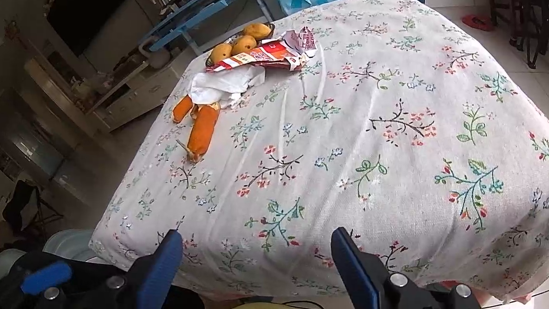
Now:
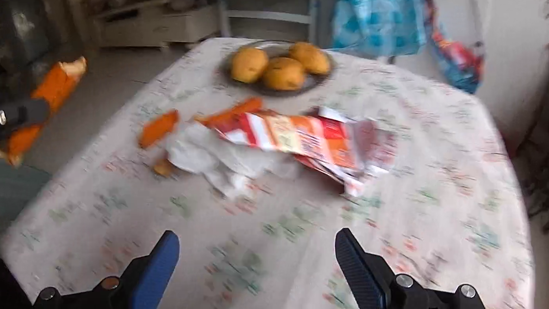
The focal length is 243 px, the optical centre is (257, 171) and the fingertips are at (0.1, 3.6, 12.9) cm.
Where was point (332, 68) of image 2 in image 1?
[273, 28]
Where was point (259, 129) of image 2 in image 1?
[230, 61]
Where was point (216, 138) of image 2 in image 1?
[210, 76]
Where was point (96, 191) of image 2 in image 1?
[156, 155]
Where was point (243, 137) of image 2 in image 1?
[221, 67]
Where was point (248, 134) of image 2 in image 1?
[224, 65]
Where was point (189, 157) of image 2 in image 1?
[203, 96]
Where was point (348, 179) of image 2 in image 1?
[290, 59]
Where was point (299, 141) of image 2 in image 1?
[254, 57]
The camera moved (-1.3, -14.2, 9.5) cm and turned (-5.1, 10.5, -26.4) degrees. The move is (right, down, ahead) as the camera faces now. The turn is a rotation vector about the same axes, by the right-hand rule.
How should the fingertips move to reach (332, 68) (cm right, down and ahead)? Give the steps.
In image 1: (273, 28)
Lens distortion: too large to triangulate
Depth ≈ 28.7 cm
Right of the camera ≈ 9.9 cm
Down from the camera ≈ -13.5 cm
Offset = (right, down, depth) - fingertips = (9.9, -13.5, 28.7) - (0.1, 3.6, 12.9) = (9.8, -17.1, 15.8) cm
Between the fingers? no
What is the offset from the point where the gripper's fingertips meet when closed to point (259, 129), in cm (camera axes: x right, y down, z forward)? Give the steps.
In image 1: (230, 61)
Lens distortion: too large to triangulate
Depth ≈ 16.6 cm
Right of the camera = (x - centre x) × depth / focal length = (259 - 257) × 16.6 / 243 = 0.1 cm
Down from the camera = (y - centre y) × depth / focal length = (129 - 171) × 16.6 / 243 = -2.9 cm
Offset = (right, down, depth) - fingertips = (0.1, -2.9, 16.6) - (0.1, 3.6, 12.9) = (0.0, -6.5, 3.7) cm
Between the fingers? no
